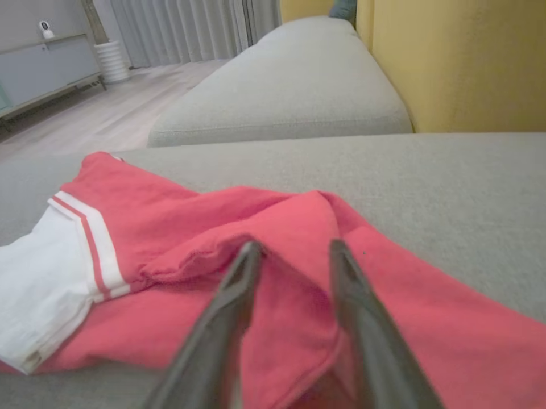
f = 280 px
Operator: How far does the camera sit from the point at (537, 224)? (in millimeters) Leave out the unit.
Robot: 180
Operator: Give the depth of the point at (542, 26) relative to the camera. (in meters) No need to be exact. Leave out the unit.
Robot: 0.34
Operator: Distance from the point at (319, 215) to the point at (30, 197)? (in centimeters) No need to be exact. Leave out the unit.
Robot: 34
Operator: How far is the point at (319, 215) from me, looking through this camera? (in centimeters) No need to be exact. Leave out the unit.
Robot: 16
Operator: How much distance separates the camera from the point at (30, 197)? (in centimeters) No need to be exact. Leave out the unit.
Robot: 33
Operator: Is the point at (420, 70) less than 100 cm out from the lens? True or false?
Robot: true
